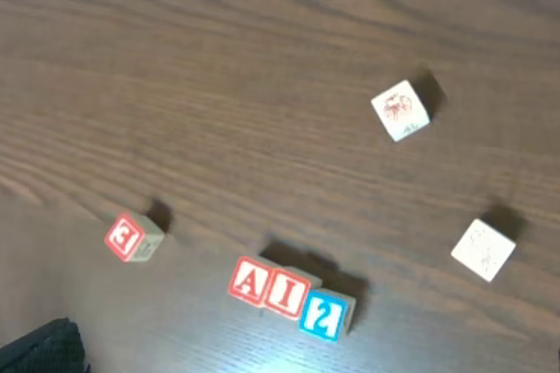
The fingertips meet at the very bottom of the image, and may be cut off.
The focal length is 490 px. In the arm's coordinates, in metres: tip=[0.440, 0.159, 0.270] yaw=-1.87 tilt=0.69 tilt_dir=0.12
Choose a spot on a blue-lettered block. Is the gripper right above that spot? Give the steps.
Blue-lettered block: at (327, 313)
Going straight down, the gripper lands at: (438, 296)
Error right in the image ≈ -0.074 m
Error up in the image ≈ -0.012 m
Image right, in the arm's axes = (cos(yaw), sin(yaw)) = (cos(-1.87), sin(-1.87)) = (-0.295, -0.956)
Image up, in the arm's axes = (-sin(yaw), cos(yaw)) = (0.956, -0.295)
Move = error right × image right + error up × image up = -0.074 × (-0.295, -0.956) + (-0.012) × (0.956, -0.295) = (0.010, 0.074) m
Target = tip + move = (0.440, 0.159) + (0.010, 0.074) = (0.450, 0.233) m
Length of the move = √(0.010² + 0.074²) = 0.075 m
Lined up (within 0.02 m)? 0.075 ≥ 0.02, so no
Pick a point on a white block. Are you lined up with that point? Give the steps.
White block: at (482, 250)
Going straight down, the gripper lands at: (438, 296)
Error right in the image ≈ 0.031 m
Error up in the image ≈ 0.031 m
Image right, in the arm's axes = (cos(yaw), sin(yaw)) = (cos(-1.87), sin(-1.87)) = (-0.295, -0.956)
Image up, in the arm's axes = (-sin(yaw), cos(yaw)) = (0.956, -0.295)
Move = error right × image right + error up × image up = 0.031 × (-0.295, -0.956) + 0.031 × (0.956, -0.295) = (0.020, -0.039) m
Target = tip + move = (0.440, 0.159) + (0.020, -0.039) = (0.460, 0.120) m
Length of the move = √(0.020² + (-0.039)²) = 0.044 m
Lined up (within 0.02 m)? 0.044 ≥ 0.02, so no
